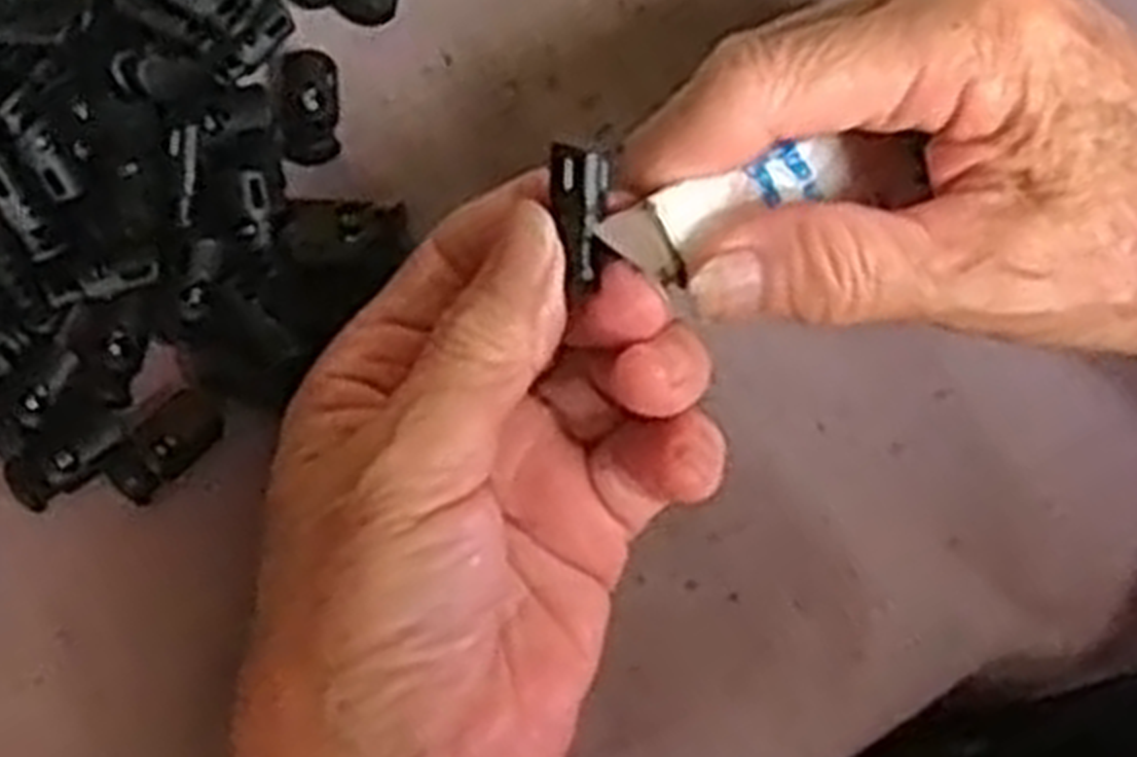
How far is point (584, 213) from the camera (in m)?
0.27
